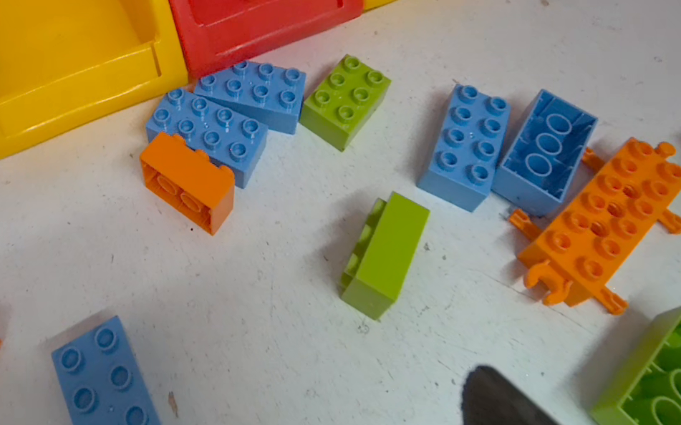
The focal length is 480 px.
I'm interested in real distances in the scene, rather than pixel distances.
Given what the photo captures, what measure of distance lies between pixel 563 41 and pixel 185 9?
0.869 ft

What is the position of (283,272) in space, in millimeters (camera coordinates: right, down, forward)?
(-31, 28, 257)

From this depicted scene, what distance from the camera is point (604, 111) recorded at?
349 millimetres

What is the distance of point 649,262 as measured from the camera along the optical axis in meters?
0.307

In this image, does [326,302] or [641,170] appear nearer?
[326,302]

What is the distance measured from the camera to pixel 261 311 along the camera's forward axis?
0.806 feet

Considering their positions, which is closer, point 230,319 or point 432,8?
point 230,319

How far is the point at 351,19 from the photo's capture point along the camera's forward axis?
313 mm

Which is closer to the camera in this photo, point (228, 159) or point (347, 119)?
point (228, 159)

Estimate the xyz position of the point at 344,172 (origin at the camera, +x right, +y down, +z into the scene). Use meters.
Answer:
(0.000, -0.023, 0.290)

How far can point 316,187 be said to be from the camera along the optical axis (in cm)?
28.2

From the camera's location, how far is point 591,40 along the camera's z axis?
37.6 centimetres

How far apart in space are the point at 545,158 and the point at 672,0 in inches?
8.41

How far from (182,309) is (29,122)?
12.3 centimetres

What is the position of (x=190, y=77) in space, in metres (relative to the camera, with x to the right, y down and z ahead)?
(-0.087, -0.073, 0.264)

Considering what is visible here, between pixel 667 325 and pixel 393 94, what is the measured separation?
166 mm

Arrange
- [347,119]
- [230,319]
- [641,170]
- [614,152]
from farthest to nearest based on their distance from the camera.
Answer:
1. [614,152]
2. [641,170]
3. [347,119]
4. [230,319]

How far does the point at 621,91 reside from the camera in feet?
1.180

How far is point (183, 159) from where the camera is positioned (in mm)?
235

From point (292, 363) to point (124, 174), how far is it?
0.426 ft

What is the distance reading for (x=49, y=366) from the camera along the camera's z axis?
0.211m

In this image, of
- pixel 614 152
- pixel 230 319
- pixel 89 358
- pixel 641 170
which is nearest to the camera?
pixel 89 358

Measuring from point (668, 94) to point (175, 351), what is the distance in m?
0.341
